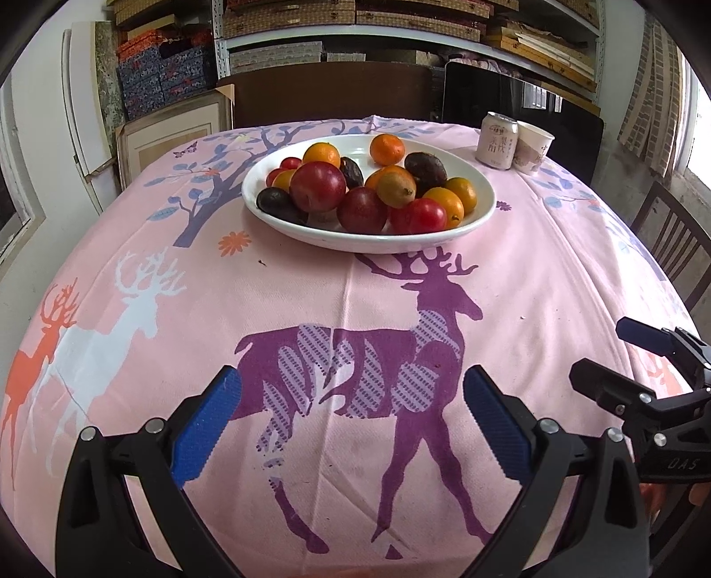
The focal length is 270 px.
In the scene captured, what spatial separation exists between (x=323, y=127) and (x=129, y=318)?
45.4 centimetres

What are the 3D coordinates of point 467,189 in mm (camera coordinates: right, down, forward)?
(106, -95, 223)

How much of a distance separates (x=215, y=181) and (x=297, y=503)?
0.367 m

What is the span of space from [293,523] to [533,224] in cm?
35.0

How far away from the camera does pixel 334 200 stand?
0.605 feet

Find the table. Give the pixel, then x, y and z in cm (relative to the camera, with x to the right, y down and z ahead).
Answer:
(556, 267), at (20.2, -2.5, 21.4)

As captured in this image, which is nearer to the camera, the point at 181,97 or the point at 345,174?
the point at 345,174

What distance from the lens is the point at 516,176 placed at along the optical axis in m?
0.355

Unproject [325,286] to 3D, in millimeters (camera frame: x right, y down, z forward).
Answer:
(-19, -4, 191)

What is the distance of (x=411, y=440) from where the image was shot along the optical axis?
124 millimetres

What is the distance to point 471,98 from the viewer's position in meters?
2.024

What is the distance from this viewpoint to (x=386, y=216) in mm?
204

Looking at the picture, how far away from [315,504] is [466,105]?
293.1 cm

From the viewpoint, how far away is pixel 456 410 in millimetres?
135

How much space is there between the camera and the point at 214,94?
788 millimetres

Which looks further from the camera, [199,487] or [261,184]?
[261,184]

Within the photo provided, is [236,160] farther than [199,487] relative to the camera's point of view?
Yes

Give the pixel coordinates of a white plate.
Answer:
[482, 214]

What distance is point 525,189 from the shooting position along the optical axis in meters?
0.323

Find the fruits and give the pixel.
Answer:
[356,187]
